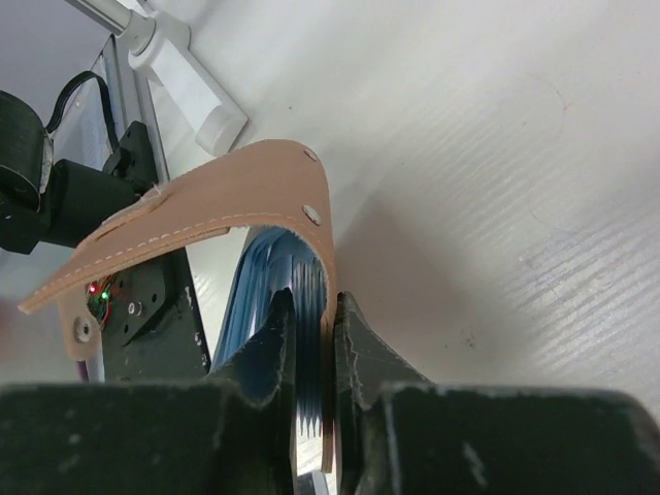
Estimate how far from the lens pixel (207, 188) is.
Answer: about 0.14 m
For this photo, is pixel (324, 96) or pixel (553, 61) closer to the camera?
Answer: pixel (553, 61)
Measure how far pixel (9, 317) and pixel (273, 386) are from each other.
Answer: about 0.62 m
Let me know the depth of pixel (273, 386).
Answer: about 0.07 m
